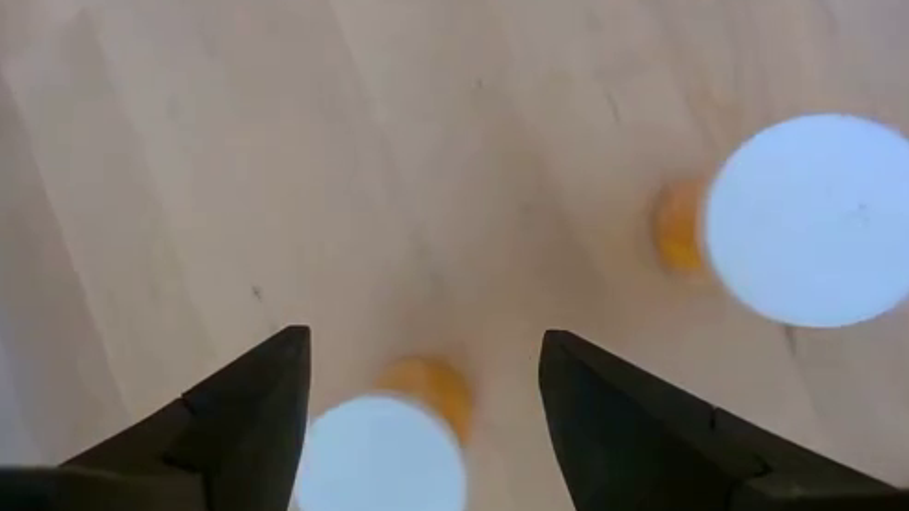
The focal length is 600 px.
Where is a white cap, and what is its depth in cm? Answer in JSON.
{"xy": [825, 203], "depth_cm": 12.3}
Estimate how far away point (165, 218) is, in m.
0.24
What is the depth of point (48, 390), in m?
0.25
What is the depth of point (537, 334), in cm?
20.3
